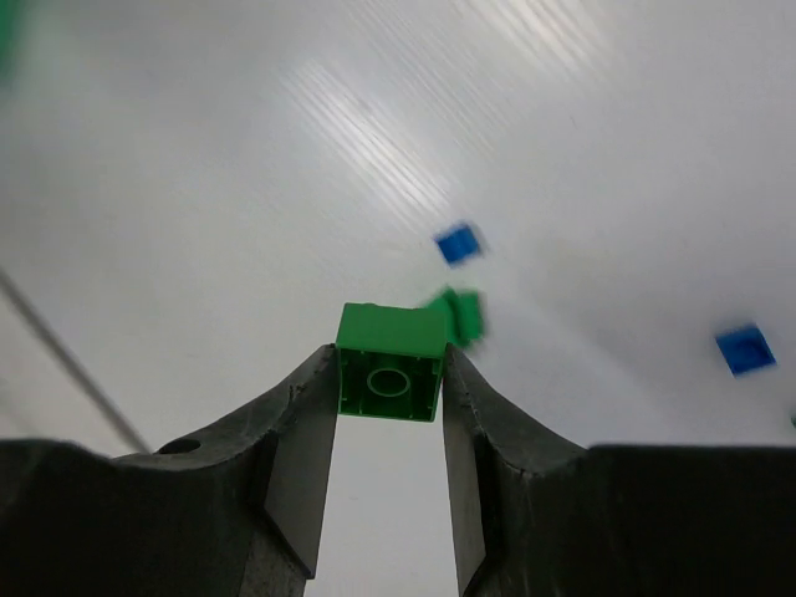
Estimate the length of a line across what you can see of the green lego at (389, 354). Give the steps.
Physical span ≈ 3.6 cm
Opposite edges: (384, 417), (394, 307)
Apparent span = √((394 - 384)² + (417 - 307)²) = 110 px
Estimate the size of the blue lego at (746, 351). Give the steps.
Physical span ≈ 1.7 cm
Opposite edges: (735, 329), (755, 368)
Apparent span = √((755 - 735)² + (368 - 329)²) = 44 px
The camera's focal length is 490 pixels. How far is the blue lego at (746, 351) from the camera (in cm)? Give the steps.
Depth = focal length × physical span / apparent span = 490 × 1.7 / 44 = 18.9 cm
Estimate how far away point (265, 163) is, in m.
0.269
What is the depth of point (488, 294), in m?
0.240
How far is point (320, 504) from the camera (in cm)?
11.8
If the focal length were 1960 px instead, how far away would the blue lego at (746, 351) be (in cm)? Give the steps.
Depth = focal length × physical span / apparent span = 1960 × 1.7 / 44 = 75.7 cm
